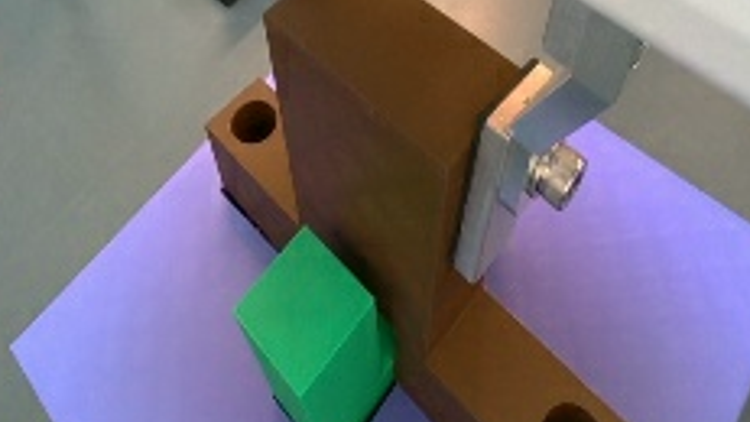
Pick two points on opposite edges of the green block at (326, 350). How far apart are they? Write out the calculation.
Actual span ~ 5.7 cm
Endpoints: (266, 273), (371, 409)
Span in pixels = sqrt((371 - 266)**2 + (409 - 273)**2) = 172 px
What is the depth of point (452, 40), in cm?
13.2
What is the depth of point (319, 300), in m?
0.147
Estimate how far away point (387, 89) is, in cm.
12.5
